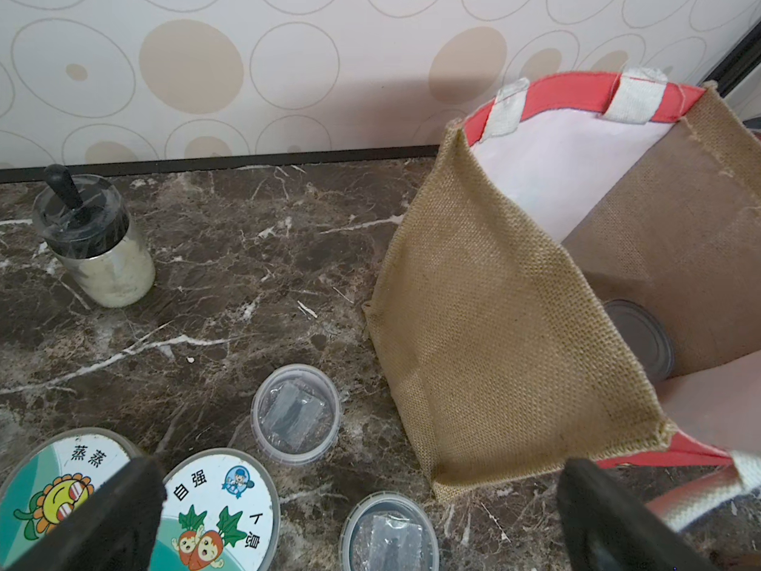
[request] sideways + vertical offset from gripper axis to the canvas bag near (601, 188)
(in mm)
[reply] Right 238mm, then down 42mm
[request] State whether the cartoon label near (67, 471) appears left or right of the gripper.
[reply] Left
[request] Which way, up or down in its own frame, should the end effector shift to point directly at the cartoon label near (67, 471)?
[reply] Down
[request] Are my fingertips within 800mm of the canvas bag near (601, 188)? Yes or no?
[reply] Yes
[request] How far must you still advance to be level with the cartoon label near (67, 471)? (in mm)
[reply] 105mm
